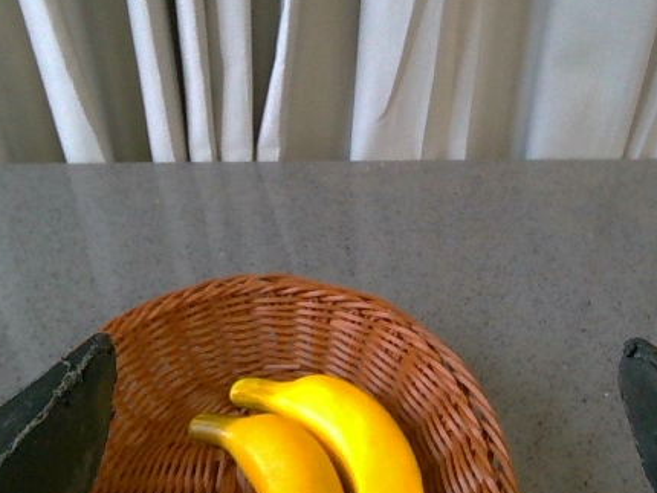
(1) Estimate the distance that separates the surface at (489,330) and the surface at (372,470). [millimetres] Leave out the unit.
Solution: 182
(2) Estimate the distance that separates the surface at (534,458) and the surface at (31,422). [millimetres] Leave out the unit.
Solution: 335
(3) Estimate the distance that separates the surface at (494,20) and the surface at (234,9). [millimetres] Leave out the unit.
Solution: 243
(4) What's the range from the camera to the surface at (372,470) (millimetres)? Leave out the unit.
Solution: 293
